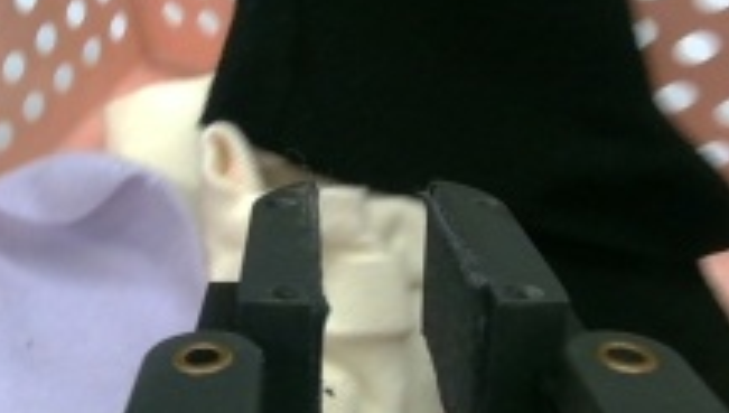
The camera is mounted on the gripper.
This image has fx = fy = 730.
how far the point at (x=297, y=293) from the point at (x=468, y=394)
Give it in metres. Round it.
0.02 metres
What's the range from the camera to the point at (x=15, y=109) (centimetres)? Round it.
21 centimetres
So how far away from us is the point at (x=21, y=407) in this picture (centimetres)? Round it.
17 centimetres
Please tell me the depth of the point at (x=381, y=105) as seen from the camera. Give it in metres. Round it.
0.19 metres
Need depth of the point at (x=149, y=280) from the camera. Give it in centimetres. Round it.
19 centimetres
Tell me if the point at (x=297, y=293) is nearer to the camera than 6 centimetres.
no
